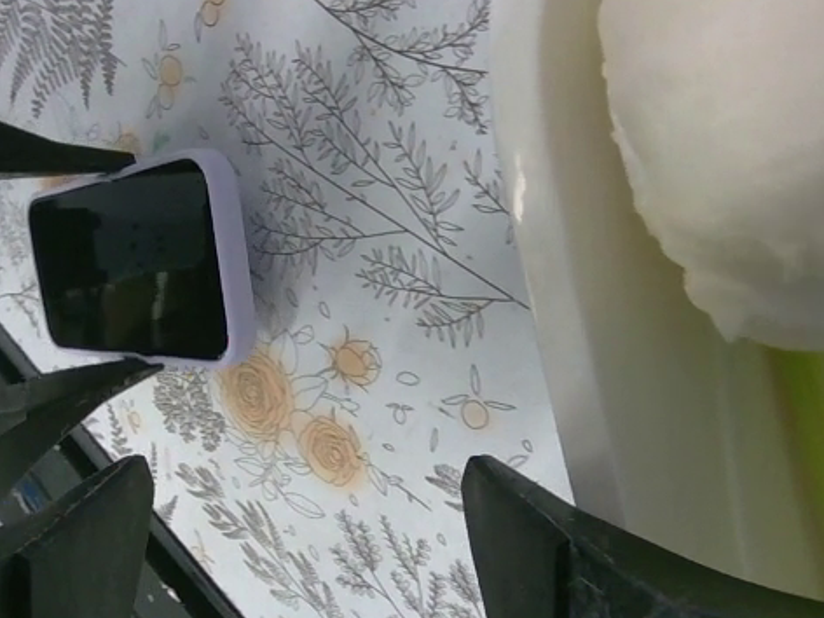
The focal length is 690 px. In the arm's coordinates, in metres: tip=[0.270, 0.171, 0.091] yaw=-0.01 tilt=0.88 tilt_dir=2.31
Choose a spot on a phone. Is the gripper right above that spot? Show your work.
Phone: pixel (138, 247)
Where the gripper would land: (477, 392)
Offset right in the picture ≈ -0.128 m
Offset up in the picture ≈ 0.041 m
Picture right, in the arm's axes = (cos(yaw), sin(yaw)) = (cos(-0.01), sin(-0.01)) = (1.000, -0.010)
Picture up, in the arm's axes = (-sin(yaw), cos(yaw)) = (0.010, 1.000)
Move = offset right × picture right + offset up × picture up = -0.128 × (1.000, -0.010) + 0.041 × (0.010, 1.000) = (-0.128, 0.042) m
Target = tip + move = (0.270, 0.171) + (-0.128, 0.042) = (0.142, 0.213) m
Length of the move = √((-0.128)² + 0.042²) = 0.135 m
Lined up (within 0.02 m)? 0.135 ≥ 0.02, so no
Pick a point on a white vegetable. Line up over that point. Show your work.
White vegetable: pixel (732, 56)
Where the gripper would land: (477, 392)
Offset right in the picture ≈ 0.075 m
Offset up in the picture ≈ 0.072 m
Picture right, in the arm's axes = (cos(yaw), sin(yaw)) = (cos(-0.01), sin(-0.01)) = (1.000, -0.010)
Picture up, in the arm's axes = (-sin(yaw), cos(yaw)) = (0.010, 1.000)
Move = offset right × picture right + offset up × picture up = 0.075 × (1.000, -0.010) + 0.072 × (0.010, 1.000) = (0.076, 0.071) m
Target = tip + move = (0.270, 0.171) + (0.076, 0.071) = (0.346, 0.242) m
Length of the move = √(0.076² + 0.071²) = 0.104 m
Lined up before the move (within 0.02 m)? 0.104 ≥ 0.02, so no
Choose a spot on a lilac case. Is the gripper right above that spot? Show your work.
Lilac case: pixel (217, 168)
Where the gripper would land: (477, 392)
Offset right in the picture ≈ -0.085 m
Offset up in the picture ≈ 0.068 m
Picture right, in the arm's axes = (cos(yaw), sin(yaw)) = (cos(-0.01), sin(-0.01)) = (1.000, -0.010)
Picture up, in the arm's axes = (-sin(yaw), cos(yaw)) = (0.010, 1.000)
Move = offset right × picture right + offset up × picture up = -0.085 × (1.000, -0.010) + 0.068 × (0.010, 1.000) = (-0.084, 0.069) m
Target = tip + move = (0.270, 0.171) + (-0.084, 0.069) = (0.186, 0.240) m
Length of the move = √((-0.084)² + 0.069²) = 0.109 m
Lined up (within 0.02 m)? 0.109 ≥ 0.02, so no
